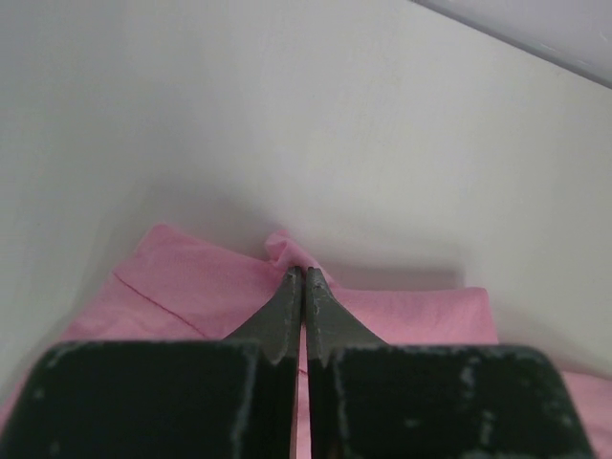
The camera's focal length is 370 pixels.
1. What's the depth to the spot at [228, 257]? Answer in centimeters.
Roughly 16.2 cm
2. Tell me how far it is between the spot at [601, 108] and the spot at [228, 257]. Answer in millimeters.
Roughly 218 mm
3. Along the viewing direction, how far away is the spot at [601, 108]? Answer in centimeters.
Roughly 20.2 cm
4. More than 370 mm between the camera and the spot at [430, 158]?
No
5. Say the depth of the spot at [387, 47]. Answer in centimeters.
Roughly 17.8 cm
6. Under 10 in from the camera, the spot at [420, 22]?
Yes
